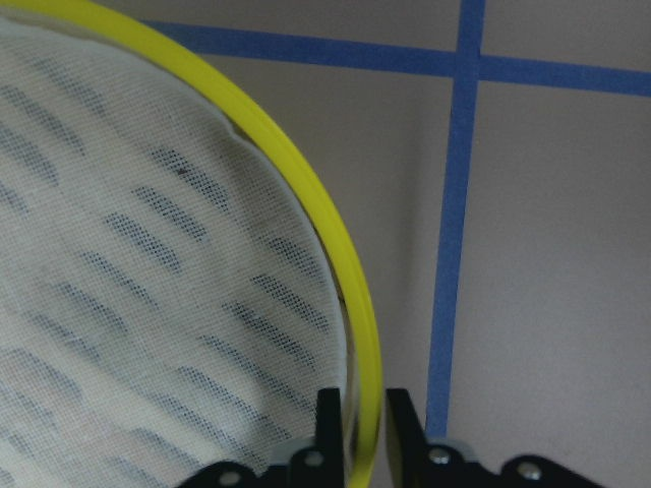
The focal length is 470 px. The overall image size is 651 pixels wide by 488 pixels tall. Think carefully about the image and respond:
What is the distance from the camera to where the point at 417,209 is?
19.1cm

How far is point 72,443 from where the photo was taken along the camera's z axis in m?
0.166

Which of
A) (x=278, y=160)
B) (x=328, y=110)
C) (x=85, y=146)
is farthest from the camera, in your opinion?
(x=328, y=110)

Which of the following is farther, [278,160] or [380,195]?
[380,195]

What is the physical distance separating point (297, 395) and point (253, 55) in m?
0.128

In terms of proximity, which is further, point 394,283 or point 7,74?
point 394,283

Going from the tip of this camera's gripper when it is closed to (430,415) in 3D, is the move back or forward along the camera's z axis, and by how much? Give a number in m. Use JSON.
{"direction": "forward", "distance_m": 0.044}

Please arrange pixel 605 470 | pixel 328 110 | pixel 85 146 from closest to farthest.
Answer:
pixel 85 146, pixel 328 110, pixel 605 470

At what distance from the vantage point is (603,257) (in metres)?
0.202

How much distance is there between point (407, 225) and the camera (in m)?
0.192

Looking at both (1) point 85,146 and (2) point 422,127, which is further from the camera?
(2) point 422,127

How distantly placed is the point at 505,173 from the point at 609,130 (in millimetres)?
48

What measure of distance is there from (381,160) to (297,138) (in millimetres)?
34

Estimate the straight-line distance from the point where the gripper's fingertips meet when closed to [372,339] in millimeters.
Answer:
35

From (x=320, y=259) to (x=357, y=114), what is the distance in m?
0.062

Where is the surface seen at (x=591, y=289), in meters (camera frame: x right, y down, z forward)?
(0.112, 0.021, 0.203)

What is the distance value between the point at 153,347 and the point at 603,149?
194mm

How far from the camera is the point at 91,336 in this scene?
6.42 inches

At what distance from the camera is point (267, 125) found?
0.429 ft

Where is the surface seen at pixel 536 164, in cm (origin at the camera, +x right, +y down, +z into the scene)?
(8.4, -3.2, 19.3)

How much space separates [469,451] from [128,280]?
120 millimetres

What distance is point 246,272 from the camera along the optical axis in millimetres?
165

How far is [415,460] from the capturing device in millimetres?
116

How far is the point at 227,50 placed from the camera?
0.177 meters

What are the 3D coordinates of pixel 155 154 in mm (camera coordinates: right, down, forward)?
(-58, -29, 154)

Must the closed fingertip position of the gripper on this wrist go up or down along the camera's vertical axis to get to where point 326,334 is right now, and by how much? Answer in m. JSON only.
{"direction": "up", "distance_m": 0.026}

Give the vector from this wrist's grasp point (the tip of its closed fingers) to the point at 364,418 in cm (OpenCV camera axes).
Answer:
(-0.1, -0.5, -1.4)
